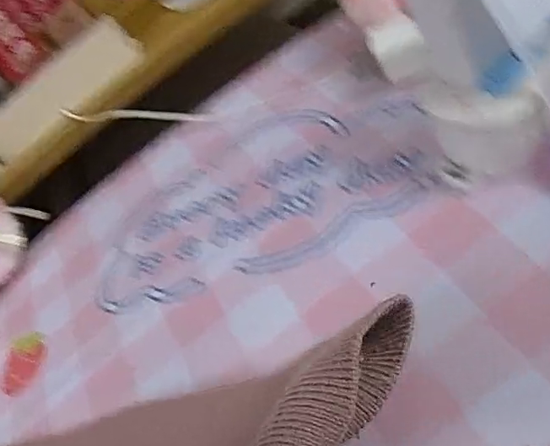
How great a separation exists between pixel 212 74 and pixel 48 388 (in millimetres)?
248

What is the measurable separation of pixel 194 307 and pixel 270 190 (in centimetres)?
6.9

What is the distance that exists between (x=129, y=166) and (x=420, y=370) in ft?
0.87

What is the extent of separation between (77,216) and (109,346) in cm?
13.4

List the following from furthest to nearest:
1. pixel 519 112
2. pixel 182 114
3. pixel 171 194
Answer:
pixel 182 114 → pixel 171 194 → pixel 519 112

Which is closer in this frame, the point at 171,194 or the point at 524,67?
the point at 524,67

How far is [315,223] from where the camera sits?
0.905ft

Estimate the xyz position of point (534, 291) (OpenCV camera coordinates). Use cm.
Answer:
(8.7, 2.1, 19.8)

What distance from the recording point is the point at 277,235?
284 millimetres

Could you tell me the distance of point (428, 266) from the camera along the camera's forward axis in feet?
0.75

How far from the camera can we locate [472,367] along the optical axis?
0.19m

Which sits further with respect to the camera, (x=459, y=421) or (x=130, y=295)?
(x=130, y=295)

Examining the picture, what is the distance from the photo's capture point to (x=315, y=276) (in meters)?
0.26

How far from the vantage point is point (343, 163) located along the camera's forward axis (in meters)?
0.29

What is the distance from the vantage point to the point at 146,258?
0.33 metres

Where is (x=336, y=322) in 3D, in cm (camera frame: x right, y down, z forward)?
(2.3, 3.7, 23.4)

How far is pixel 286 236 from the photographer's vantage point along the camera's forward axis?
28.0 cm
